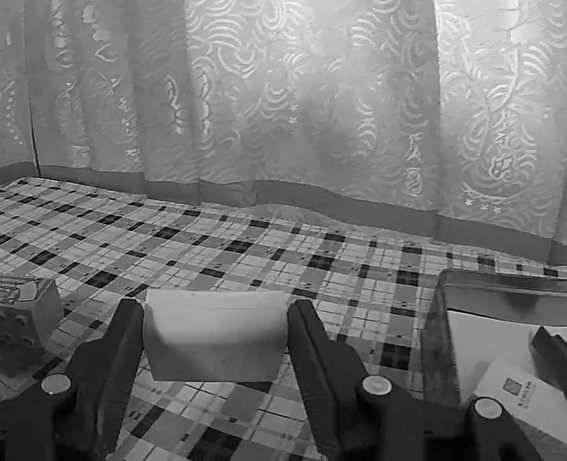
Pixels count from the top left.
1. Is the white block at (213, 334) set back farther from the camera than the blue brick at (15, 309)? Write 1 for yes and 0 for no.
0
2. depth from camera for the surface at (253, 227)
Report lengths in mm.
Roughly 436 mm.
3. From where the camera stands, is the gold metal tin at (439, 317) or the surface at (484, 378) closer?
The surface at (484, 378).
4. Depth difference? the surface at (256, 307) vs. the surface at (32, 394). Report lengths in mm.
That's about 49 mm.
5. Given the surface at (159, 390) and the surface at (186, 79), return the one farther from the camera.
The surface at (186, 79) is deeper.
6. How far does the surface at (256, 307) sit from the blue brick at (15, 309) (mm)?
It's about 171 mm.
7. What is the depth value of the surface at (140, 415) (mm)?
Maybe 198 mm.
